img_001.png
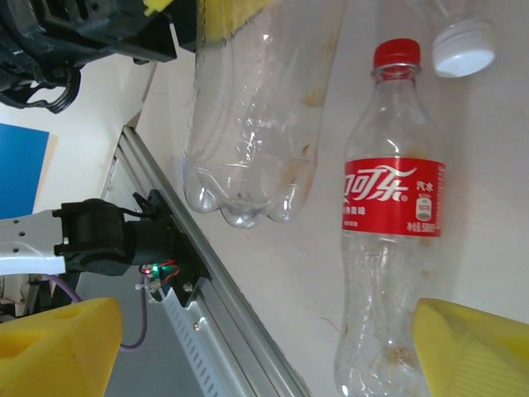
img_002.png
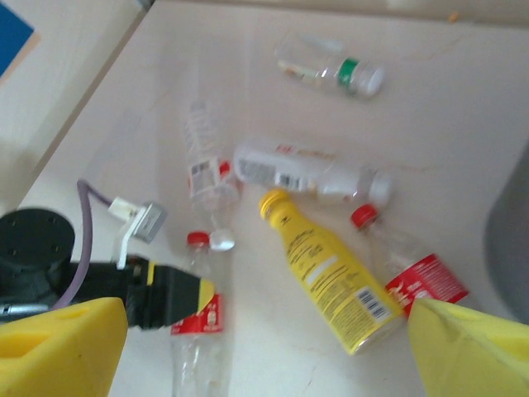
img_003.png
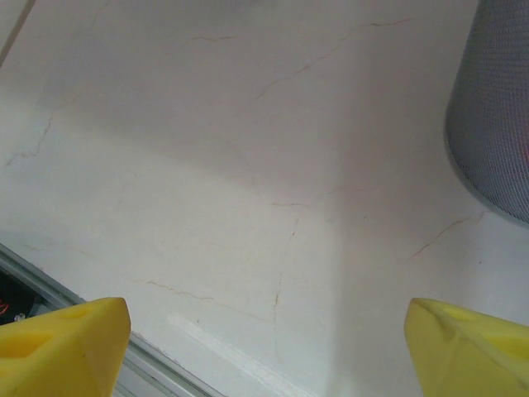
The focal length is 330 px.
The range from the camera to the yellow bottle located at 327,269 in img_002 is 12.8 inches.
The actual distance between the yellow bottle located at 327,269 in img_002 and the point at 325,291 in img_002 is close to 0.9 inches.
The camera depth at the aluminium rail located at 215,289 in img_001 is 15.8 inches.
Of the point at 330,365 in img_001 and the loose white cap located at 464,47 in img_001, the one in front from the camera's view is the loose white cap located at 464,47 in img_001.
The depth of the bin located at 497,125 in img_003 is 9.1 inches.
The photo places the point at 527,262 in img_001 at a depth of 7.4 inches.
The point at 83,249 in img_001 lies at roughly 14.4 inches from the camera.
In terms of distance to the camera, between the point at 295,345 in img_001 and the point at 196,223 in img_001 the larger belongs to the point at 196,223 in img_001.
